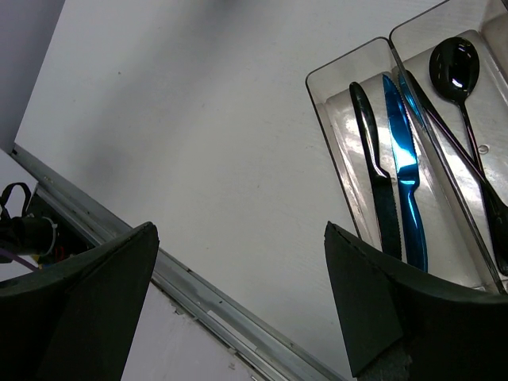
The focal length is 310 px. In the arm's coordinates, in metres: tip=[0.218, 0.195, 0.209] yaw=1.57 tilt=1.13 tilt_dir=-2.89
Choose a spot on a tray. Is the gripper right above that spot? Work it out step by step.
Tray: at (333, 119)
Where the gripper would land: (336, 242)
Gap right in the picture ~ 0.003 m
Gap up in the picture ~ 0.132 m
Picture right, in the arm's axes = (cos(yaw), sin(yaw)) = (cos(1.57), sin(1.57)) = (0.001, 1.000)
Picture up, in the arm's axes = (-sin(yaw), cos(yaw)) = (-1.000, 0.001)
Move = gap right * picture right + gap up * picture up = 0.003 * (0.001, 1.000) + 0.132 * (-1.000, 0.001) = (-0.132, 0.003) m
New position = tip + move = (0.218, 0.195) + (-0.132, 0.003) = (0.086, 0.198) m
Length of the move = sqrt((-0.132)**2 + 0.003**2) = 0.132 m
Lined up (within 0.02 m)? 0.132 >= 0.02, so no
